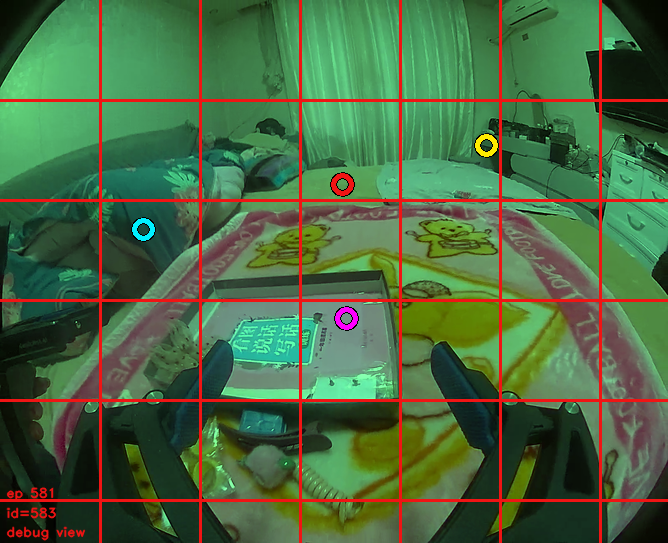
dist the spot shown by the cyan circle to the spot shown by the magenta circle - 49 centimetres
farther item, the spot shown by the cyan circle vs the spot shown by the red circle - the spot shown by the red circle
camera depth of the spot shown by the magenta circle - 36 centimetres
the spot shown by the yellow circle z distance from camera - 218 centimetres
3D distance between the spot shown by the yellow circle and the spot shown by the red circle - 218 centimetres
